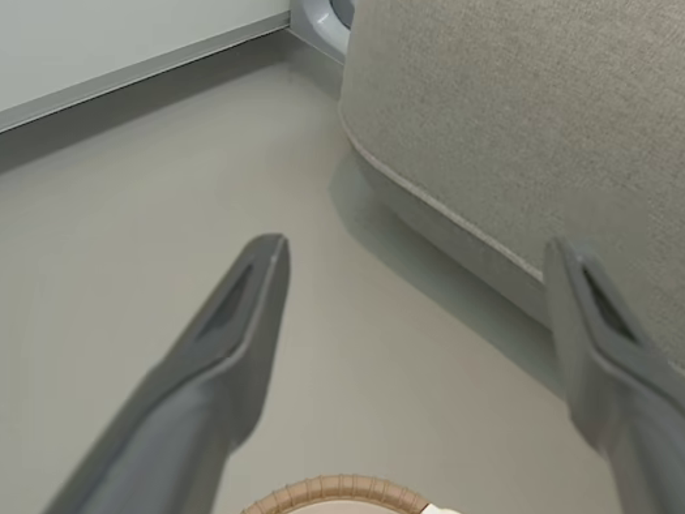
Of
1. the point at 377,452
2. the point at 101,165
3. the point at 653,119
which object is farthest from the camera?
the point at 101,165

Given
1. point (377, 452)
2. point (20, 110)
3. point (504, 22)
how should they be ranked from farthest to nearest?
point (20, 110) → point (377, 452) → point (504, 22)

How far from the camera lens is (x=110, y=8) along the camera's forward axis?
1.874ft

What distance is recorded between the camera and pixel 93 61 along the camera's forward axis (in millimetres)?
595

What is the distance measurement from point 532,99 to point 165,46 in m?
0.410

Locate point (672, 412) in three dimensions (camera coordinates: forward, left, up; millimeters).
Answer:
(70, -38, -18)

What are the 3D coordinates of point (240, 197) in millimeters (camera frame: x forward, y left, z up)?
(630, 98, 59)

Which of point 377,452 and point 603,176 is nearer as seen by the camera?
point 603,176

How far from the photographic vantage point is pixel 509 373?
52.4 cm

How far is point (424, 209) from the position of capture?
0.503m

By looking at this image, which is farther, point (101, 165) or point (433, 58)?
point (101, 165)

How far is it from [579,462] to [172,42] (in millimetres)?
539

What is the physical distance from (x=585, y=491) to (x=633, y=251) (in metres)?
0.197

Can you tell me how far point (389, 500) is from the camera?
30.2 cm

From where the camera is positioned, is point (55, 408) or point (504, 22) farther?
point (55, 408)

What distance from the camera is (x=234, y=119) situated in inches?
27.80

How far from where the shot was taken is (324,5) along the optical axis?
72.0cm

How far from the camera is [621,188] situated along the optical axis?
0.363 meters

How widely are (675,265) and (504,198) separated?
0.119 meters

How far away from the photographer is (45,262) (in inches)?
21.87

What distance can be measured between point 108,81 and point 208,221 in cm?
16.8

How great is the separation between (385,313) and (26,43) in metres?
0.378

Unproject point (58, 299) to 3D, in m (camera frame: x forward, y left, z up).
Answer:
(0.532, 0.229, -0.034)
